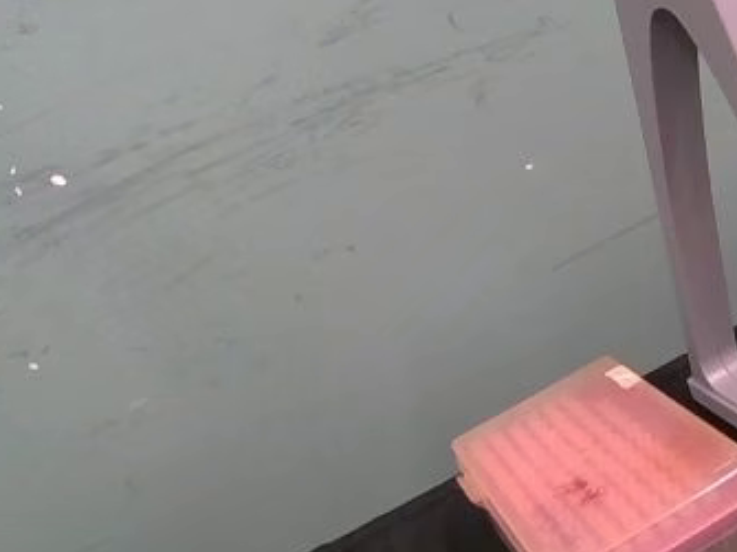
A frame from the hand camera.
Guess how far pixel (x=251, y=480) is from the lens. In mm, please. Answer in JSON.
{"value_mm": 716}
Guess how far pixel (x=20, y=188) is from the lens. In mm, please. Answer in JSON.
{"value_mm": 634}
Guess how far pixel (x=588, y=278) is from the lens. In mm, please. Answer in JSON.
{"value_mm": 712}
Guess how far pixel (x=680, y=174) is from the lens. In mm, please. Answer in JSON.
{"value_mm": 315}
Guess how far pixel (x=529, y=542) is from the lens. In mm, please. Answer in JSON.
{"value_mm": 270}
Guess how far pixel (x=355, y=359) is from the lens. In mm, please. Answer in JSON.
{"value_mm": 704}
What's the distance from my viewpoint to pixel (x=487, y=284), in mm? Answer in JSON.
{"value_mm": 704}
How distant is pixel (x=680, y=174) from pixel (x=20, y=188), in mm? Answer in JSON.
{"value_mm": 473}
